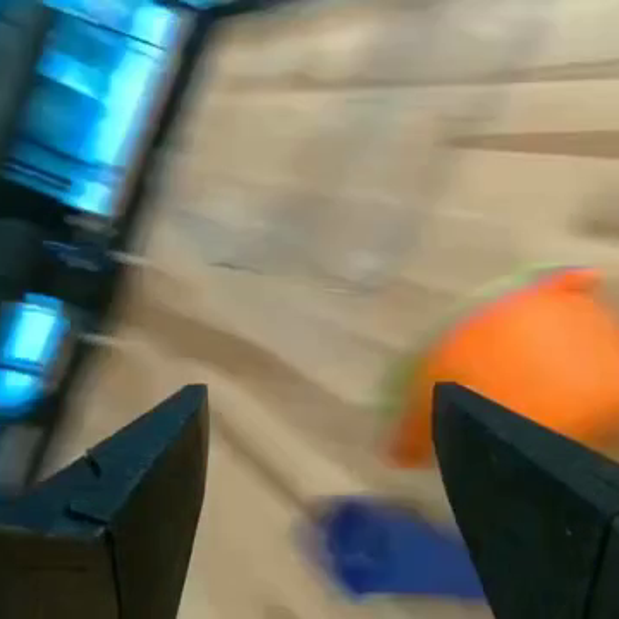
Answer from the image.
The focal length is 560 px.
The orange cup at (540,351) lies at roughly 21.2 centimetres from the camera.
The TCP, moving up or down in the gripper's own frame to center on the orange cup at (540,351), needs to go 3.3 centimetres down.
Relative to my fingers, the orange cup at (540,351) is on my right.
